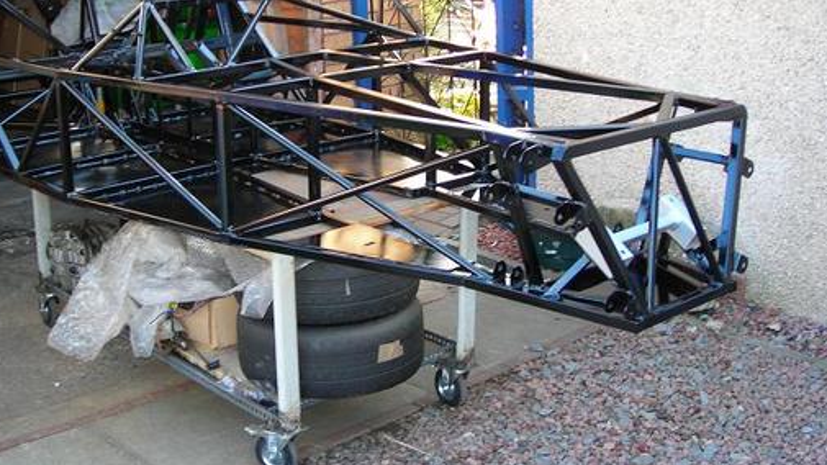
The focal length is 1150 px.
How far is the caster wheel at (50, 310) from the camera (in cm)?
434.9
